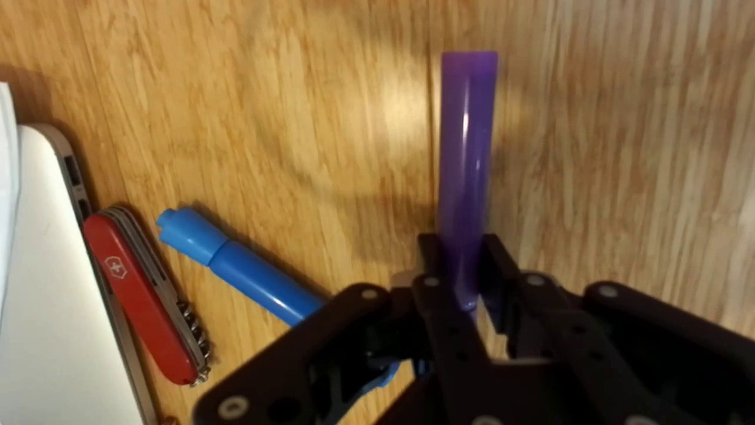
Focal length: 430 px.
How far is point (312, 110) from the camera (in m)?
0.178
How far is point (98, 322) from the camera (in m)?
0.202
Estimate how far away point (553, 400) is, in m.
0.085
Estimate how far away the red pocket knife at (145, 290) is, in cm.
19.7
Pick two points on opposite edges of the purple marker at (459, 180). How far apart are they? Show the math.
Physical size ≈ 1.6 cm
Edges: (439, 180), (487, 181)
Size in pixels = √((487 - 439)² + (181 - 180)²) = 48 px
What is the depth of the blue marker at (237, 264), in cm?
18.3
